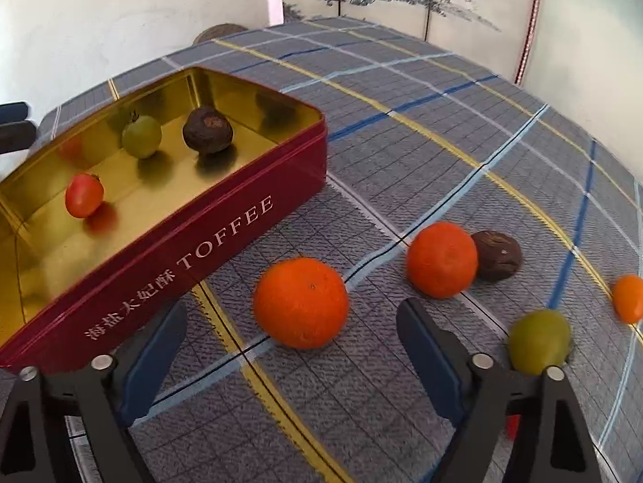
- Verify: width of the orange at pixel (299, 295) > 0.051 m? True or false?
- false
- Distance from camera: which is greater, the red tomato at pixel (84, 197) or the green fruit at pixel (141, 134)?
- the green fruit
- Along the viewing direction, how far away is the orange at pixel (299, 295) (meters)?
- 0.110 m
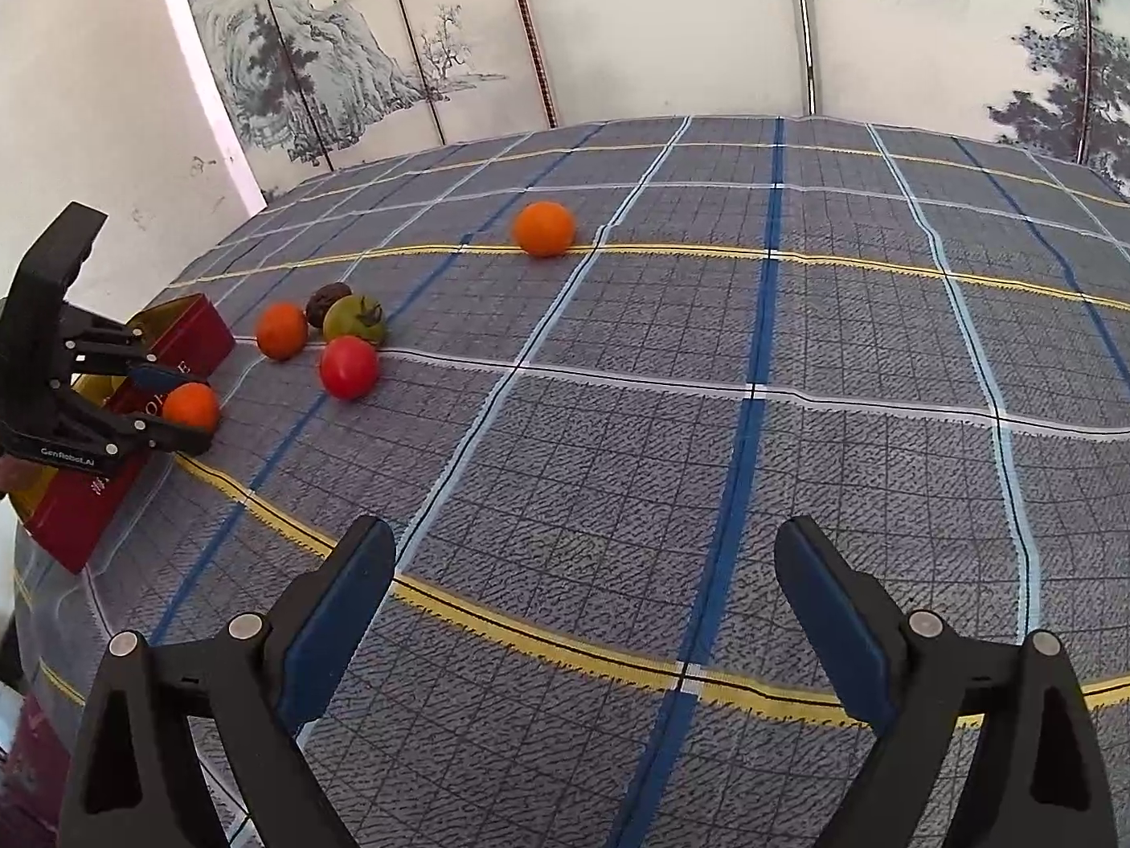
- Distance from camera: which is greater, the orange at pixel (545, 226) or the red tomato at pixel (348, 360)?
- the orange
- Along the viewing direction, how far away is the green fruit at pixel (353, 317) (meters)?
- 0.239 m
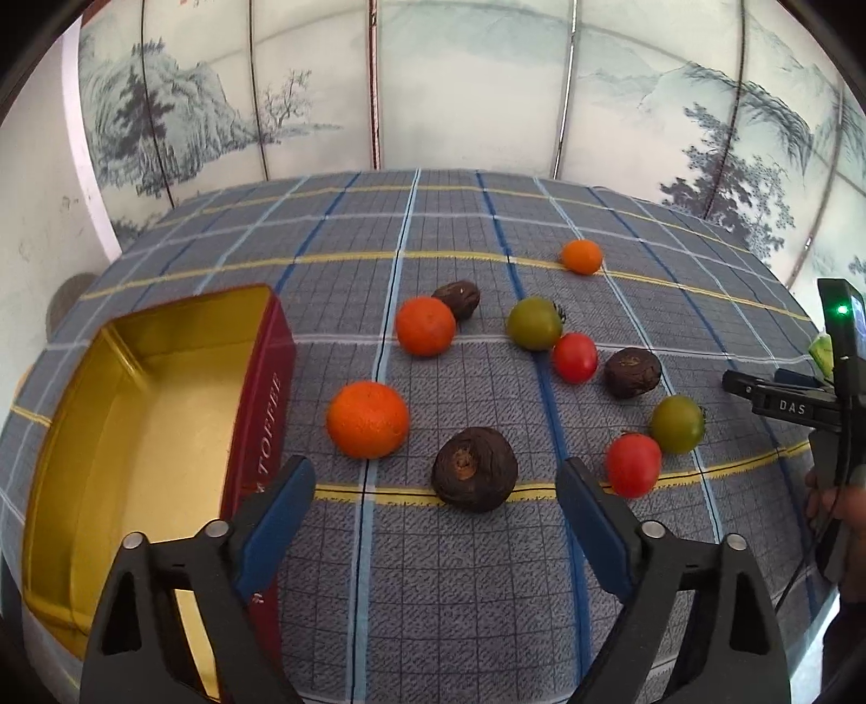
- Along the viewing direction, how far away is the green round fruit at pixel (677, 419) (meters)?
- 0.147 m
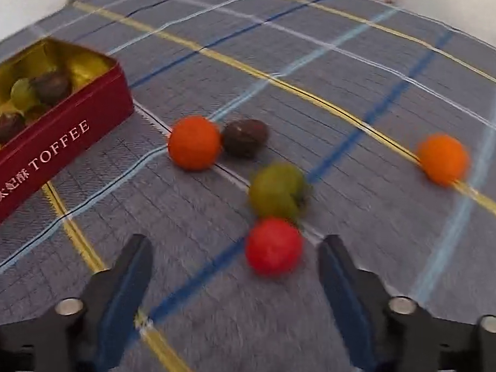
- Along the viewing direction, how far away is the dark fruit at pixel (243, 137) (meters)?
- 0.232 m
